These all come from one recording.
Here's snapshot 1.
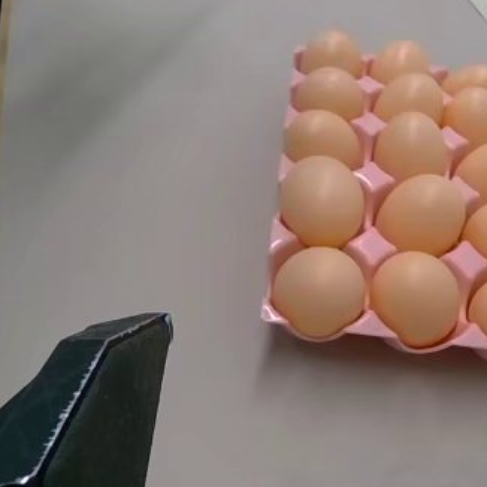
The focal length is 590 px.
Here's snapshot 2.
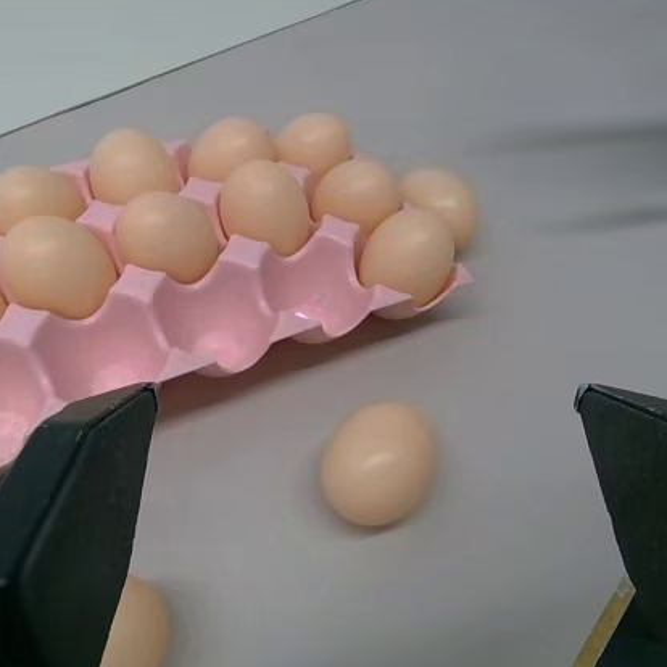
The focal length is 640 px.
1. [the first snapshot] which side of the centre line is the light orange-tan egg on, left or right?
right
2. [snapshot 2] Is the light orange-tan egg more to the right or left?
left
